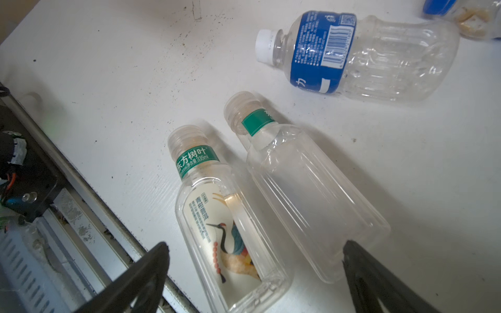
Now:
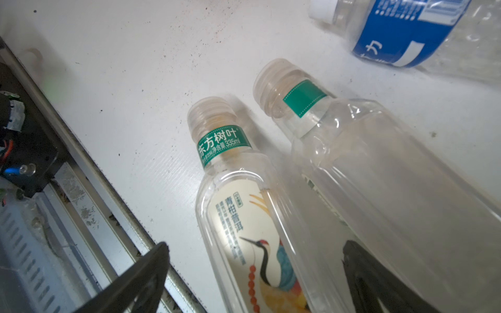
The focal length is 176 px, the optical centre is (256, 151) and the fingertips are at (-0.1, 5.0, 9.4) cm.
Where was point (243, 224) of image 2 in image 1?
[208, 215]
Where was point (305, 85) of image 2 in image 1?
[258, 112]
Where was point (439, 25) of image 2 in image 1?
[334, 69]
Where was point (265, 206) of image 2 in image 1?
[223, 200]
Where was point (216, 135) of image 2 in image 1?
[189, 153]
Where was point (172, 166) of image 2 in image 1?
[158, 182]
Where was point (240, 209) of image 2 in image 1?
[206, 204]
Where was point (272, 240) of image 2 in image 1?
[228, 222]
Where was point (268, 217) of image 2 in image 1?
[225, 207]
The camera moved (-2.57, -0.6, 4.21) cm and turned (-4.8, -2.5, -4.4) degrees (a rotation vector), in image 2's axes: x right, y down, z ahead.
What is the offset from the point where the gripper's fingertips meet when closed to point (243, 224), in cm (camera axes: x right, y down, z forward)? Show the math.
Same point in image 1: (208, 215)
Lens distortion: small
Without the rotation = (208, 215) rotated by (4.8, 2.5, 4.4) degrees = (213, 195)
Shift in x = 213 - 243 = -30 px
Pixels from centre = 213 - 256 = -43 px
Depth = (focal length * move right - pixels from centre * move ahead) / shift = (176 * (-2.57) - (-43) * 4.21) / (-30) = (-452.32 - (-181.03)) / (-30) = -271.29 / (-30) = 9.0 cm
Right of the camera ~ -0.7 cm
Down from the camera ~ 3.5 cm
From the fingertips = (right, down, depth) - fingertips = (-0.7, 3.5, 9.0) - (-0.1, 5.0, 9.4) = (-0.6, -1.5, -0.4) cm
Between the fingers? maybe
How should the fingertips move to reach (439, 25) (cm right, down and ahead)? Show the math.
Same point in image 1: (334, 69)
Lens distortion: small
Without the rotation = (334, 69) rotated by (4.8, 2.5, 4.4) degrees = (354, 55)
Shift in x = 354 - 439 = -85 px
Pixels from centre = 354 - 256 = 98 px
Depth = (focal length * move right - pixels from centre * move ahead) / shift = (176 * (-2.57) - 98 * 4.21) / (-85) = (-452.32 - 412.58) / (-85) = -864.9 / (-85) = 10.2 cm
Right of the camera ~ 10.7 cm
Down from the camera ~ -6.9 cm
From the fingertips = (right, down, depth) - fingertips = (10.7, -6.9, 10.2) - (-0.1, 5.0, 9.4) = (10.8, -11.9, 0.8) cm
Between the fingers? no
